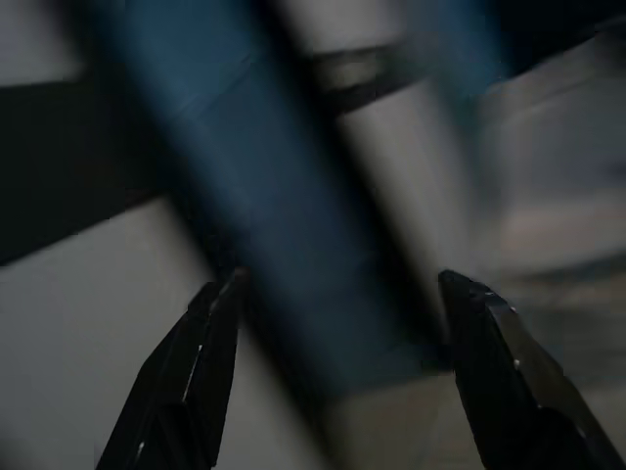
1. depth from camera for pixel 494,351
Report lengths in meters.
Pixel 494,351 sits about 0.078 meters away.
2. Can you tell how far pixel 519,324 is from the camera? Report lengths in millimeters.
About 79 millimeters from the camera.
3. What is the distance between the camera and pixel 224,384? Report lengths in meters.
Looks like 0.089 meters.
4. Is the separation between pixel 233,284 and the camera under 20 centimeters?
yep
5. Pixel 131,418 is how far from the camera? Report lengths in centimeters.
I'd estimate 6.6 centimeters.
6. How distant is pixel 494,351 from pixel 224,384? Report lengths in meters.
Roughly 0.059 meters.
